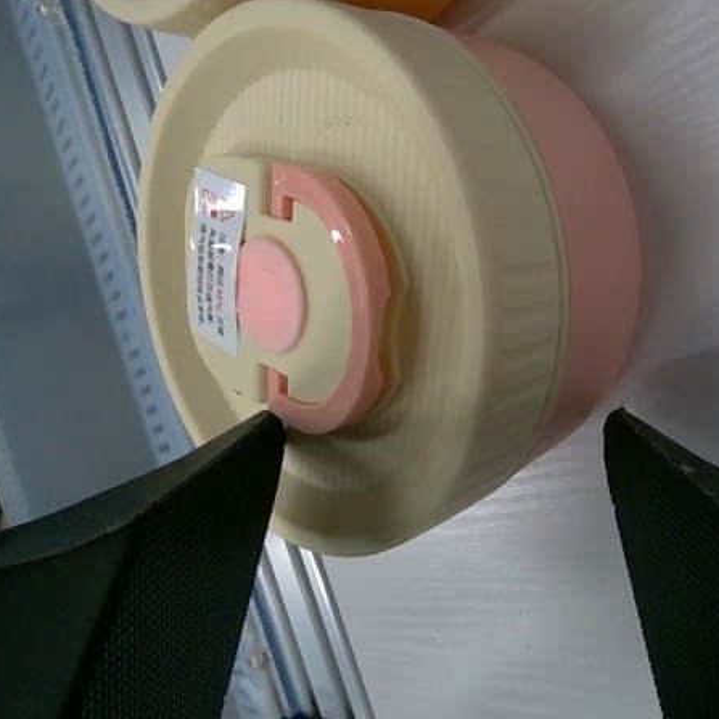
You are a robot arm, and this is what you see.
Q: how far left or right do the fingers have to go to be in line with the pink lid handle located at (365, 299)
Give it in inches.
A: 0.5 inches to the left, more or less.
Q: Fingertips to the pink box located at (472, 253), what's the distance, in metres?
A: My estimate: 0.061 metres.
